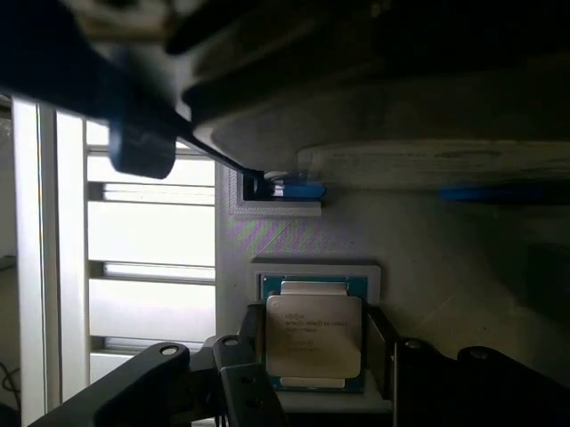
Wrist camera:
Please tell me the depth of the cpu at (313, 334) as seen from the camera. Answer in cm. Approx. 14.6 centimeters
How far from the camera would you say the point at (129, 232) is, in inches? Approx. 6.9 inches
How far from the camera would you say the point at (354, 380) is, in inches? Approx. 6.1 inches
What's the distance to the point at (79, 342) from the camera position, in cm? Approx. 18.1 centimeters
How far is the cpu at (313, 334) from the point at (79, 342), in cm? Approx. 12.5 centimeters
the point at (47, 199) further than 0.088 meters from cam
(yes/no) Yes
